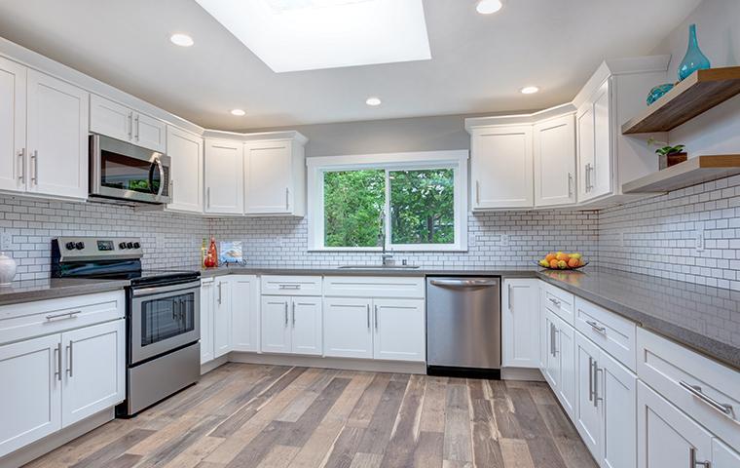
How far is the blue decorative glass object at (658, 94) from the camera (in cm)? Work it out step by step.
Opposite edges: (646, 102), (673, 83)
Actual size ~ 18.4 cm
Size in the image = sqrt((673 - 646)**2 + (102 - 83)**2) = 33 px
Focal length ~ 410 px
Depth = focal length * actual size / size in the image = 410 * 18.4 / 33 = 228.6 cm
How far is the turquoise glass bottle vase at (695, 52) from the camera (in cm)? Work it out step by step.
Opposite edges: (690, 24), (690, 75)
Actual size ~ 24.3 cm
Size in the image = 75 - 24 = 51 px
Depth = focal length * actual size / size in the image = 410 * 24.3 / 51 = 195.4 cm
